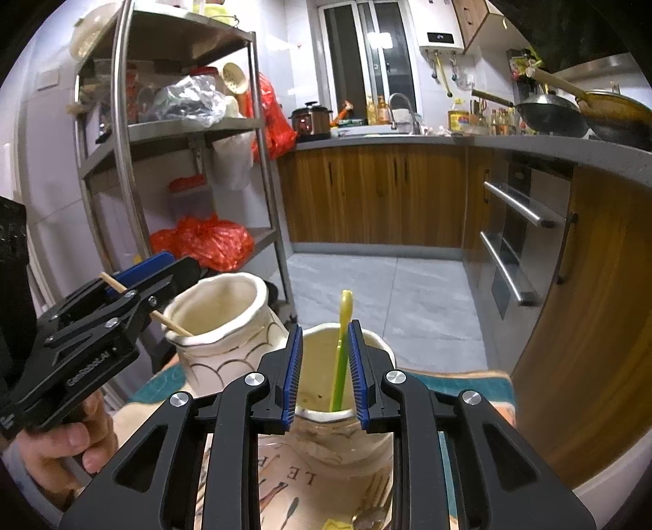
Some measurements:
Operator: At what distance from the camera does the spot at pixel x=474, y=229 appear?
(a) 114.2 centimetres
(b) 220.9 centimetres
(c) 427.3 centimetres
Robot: a
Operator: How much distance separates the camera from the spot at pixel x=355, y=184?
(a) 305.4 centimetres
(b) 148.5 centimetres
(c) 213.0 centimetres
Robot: b
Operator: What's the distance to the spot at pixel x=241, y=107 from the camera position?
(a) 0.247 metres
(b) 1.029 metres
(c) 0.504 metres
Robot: b
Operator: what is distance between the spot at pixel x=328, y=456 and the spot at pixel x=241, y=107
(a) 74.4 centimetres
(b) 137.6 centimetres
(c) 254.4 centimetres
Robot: b
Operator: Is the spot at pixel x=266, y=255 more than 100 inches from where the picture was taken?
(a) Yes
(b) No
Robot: b
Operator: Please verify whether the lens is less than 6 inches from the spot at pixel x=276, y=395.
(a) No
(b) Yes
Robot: b
